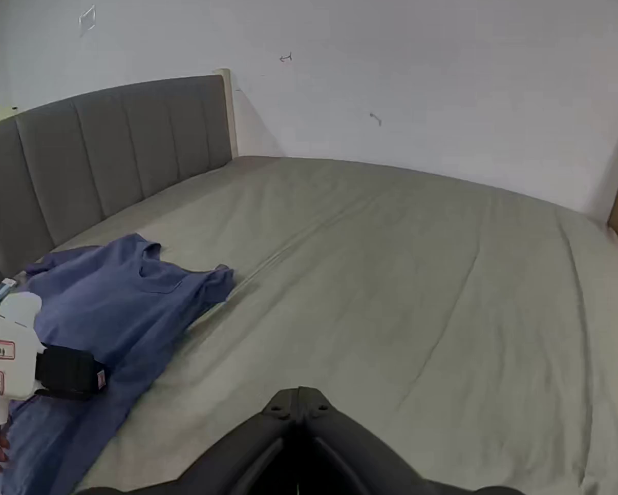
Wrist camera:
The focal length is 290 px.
Range to the surface at (317, 131)?
1.039 m.
how far is it the surface at (317, 131) to the surface at (338, 344)
0.909 m.
checking depth order, the surface at (223, 260) or the surface at (215, 383) nearer the camera?
The surface at (215, 383).
depth of the surface at (387, 94) relative to the surface at (71, 355), how much more
0.669 m.
I'd like the distance from the camera to the surface at (89, 319).
0.314 m.
How far does the surface at (71, 355) sit from the surface at (215, 383)?
0.153 m.
